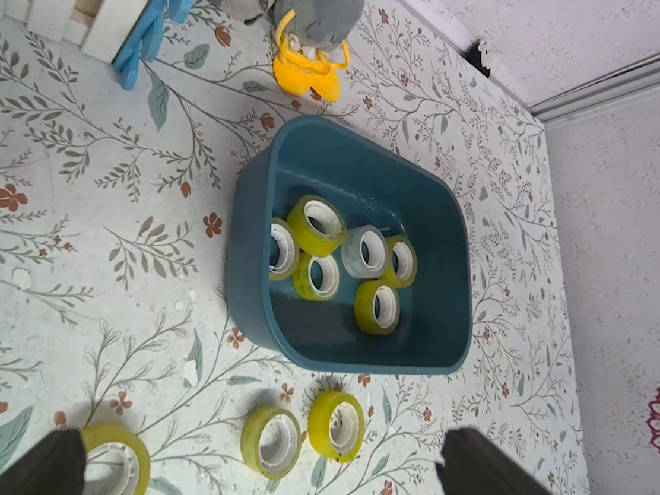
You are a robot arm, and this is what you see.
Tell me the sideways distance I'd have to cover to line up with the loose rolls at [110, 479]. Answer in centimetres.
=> Just about 9.3 cm to the left.
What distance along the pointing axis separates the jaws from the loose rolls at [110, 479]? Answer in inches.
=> That'd be 3.1 in.
